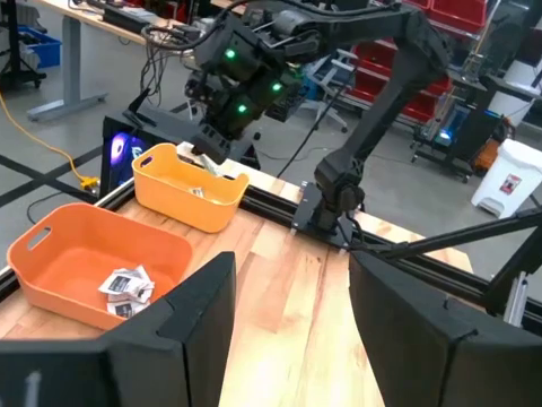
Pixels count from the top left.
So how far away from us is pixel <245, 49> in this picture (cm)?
about 46 cm

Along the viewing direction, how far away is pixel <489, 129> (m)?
about 3.60 m

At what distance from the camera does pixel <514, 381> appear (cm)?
about 5 cm

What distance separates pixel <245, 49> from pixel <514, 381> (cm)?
about 47 cm

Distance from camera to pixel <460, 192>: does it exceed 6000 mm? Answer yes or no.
no

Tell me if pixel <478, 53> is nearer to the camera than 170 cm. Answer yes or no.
no

